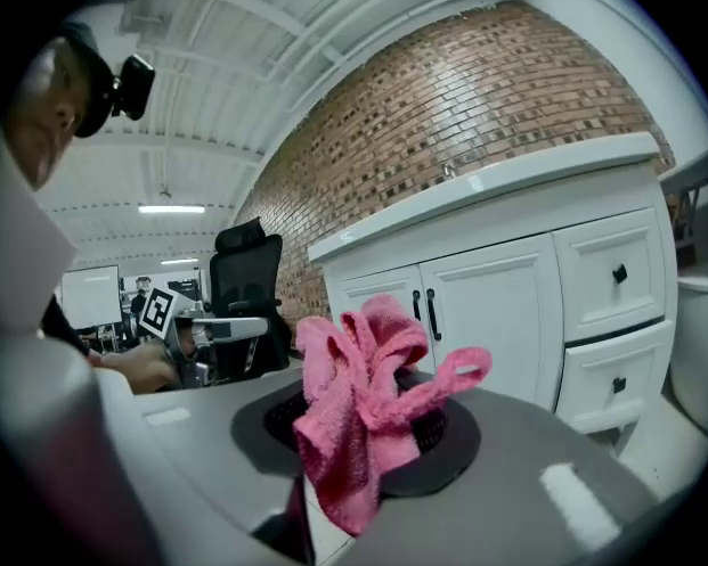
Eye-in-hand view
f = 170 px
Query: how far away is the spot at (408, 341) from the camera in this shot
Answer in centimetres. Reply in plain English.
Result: The spot at (408, 341) is at a depth of 8.6 cm.
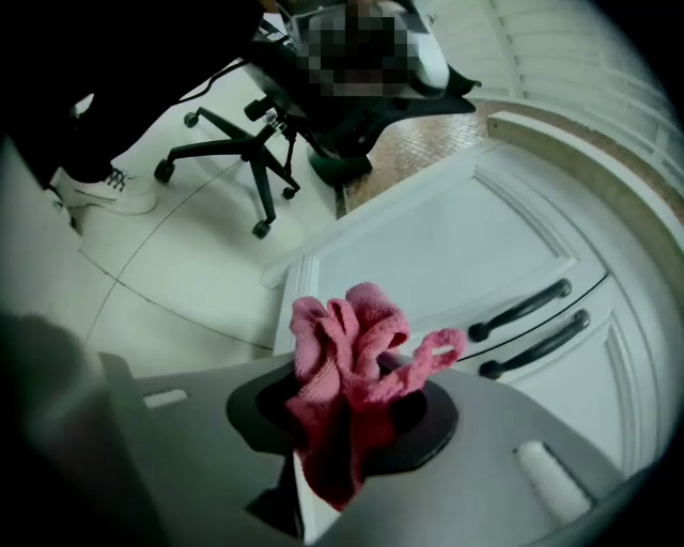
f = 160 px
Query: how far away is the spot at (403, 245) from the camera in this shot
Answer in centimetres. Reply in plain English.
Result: The spot at (403, 245) is at a depth of 24.0 cm.
